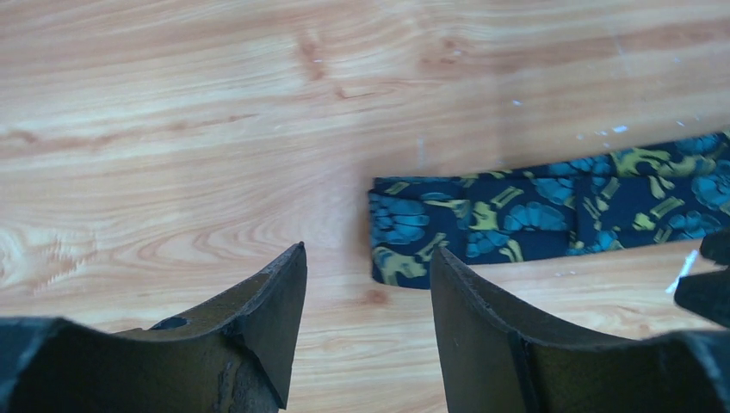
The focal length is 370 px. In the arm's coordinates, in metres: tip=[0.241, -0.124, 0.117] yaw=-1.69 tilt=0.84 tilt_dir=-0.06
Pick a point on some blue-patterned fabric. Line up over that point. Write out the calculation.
Blue-patterned fabric: at (637, 197)
Spot straight below the gripper: (375, 234)
Offset right in the image ≈ 0.164 m
Offset up in the image ≈ 0.023 m
Image right, in the arm's axes = (cos(yaw), sin(yaw)) = (cos(-1.69), sin(-1.69)) = (-0.119, -0.993)
Image up, in the arm's axes = (-sin(yaw), cos(yaw)) = (0.993, -0.119)
Move = offset right × image right + offset up × image up = 0.164 × (-0.119, -0.993) + 0.023 × (0.993, -0.119) = (0.003, -0.166) m
Goal = tip + move = (0.241, -0.124) + (0.003, -0.166) = (0.244, -0.290) m
Distance to move = √(0.003² + (-0.166)²) = 0.166 m
Lined up before moving (within 0.02 m)? 0.166 ≥ 0.02, so no
